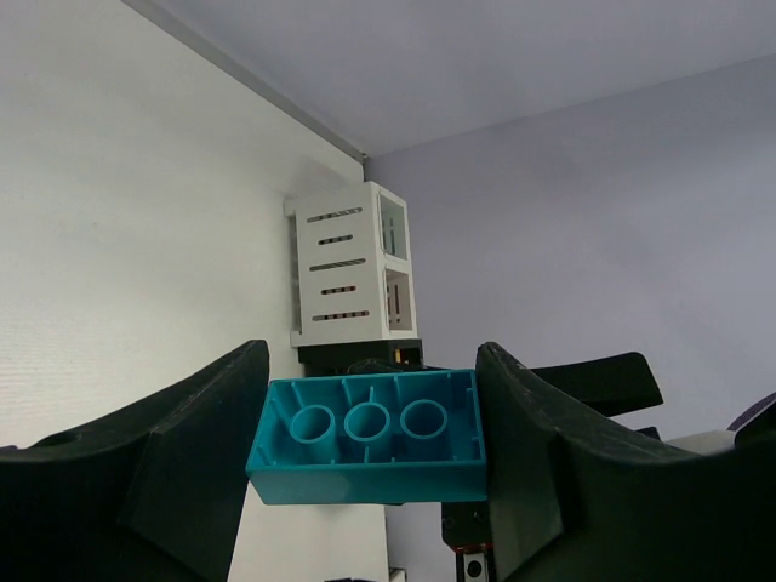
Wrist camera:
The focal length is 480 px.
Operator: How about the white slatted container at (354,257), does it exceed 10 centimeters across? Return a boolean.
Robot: True
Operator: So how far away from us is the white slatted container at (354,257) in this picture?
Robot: 22.2 inches
